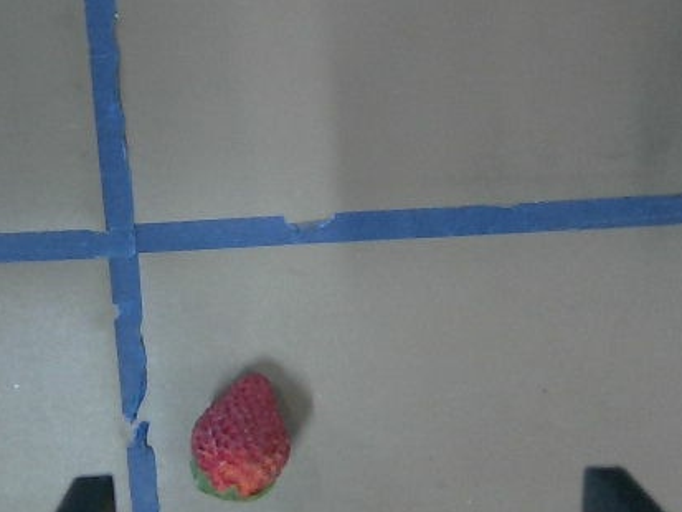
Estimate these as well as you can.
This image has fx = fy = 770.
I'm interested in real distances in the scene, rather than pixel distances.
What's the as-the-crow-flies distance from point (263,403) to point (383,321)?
I'd say 4.7 cm.

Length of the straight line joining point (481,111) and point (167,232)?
They're about 10.7 cm apart.

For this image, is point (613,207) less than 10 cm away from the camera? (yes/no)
No.

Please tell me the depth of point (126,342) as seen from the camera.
About 25.4 cm.

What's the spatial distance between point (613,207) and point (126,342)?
That's roughly 16.4 cm.

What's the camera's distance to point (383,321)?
25.5 cm, roughly.

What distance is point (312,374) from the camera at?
About 25.9 cm from the camera.

